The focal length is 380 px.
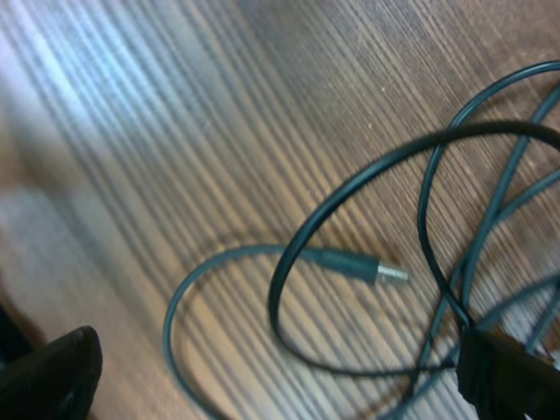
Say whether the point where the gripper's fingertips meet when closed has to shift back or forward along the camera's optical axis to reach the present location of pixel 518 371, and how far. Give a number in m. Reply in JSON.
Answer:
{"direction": "back", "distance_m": 0.021}

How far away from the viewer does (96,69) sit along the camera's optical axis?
18.7 cm

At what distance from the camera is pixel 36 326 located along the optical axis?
23.9cm

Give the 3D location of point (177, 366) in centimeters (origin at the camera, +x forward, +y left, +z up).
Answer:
(21.4, 5.8, -8.9)

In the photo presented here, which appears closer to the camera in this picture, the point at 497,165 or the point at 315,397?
the point at 497,165

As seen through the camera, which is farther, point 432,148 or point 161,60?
point 161,60

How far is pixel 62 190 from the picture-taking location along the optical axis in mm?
209

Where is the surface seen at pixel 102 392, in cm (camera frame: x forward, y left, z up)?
(23.5, 11.0, -11.3)

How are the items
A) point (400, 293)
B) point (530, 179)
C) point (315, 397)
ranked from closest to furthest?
point (530, 179)
point (400, 293)
point (315, 397)

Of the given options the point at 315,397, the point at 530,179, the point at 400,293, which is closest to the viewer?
the point at 530,179

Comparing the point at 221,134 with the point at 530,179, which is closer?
the point at 530,179

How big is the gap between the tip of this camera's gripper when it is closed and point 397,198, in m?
0.09

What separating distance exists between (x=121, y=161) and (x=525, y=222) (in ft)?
0.61

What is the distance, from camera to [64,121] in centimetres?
19.9

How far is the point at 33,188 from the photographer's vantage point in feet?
0.70

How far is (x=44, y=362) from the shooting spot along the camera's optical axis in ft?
0.24

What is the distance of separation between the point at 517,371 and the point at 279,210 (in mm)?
117

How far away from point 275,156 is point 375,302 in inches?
3.18

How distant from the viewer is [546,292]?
0.501 feet

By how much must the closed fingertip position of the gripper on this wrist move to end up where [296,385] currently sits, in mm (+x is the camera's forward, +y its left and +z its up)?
(100, -8, -56)

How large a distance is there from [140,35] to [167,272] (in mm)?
117

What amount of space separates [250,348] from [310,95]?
0.13 m

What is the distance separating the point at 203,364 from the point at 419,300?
12.1 centimetres

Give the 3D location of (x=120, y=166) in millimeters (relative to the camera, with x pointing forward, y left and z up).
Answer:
(195, 82, 23)

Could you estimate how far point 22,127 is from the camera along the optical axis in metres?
0.21

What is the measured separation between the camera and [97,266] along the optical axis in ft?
0.70

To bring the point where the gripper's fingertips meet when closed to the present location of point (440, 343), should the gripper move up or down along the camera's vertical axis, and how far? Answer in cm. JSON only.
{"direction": "down", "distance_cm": 2.6}
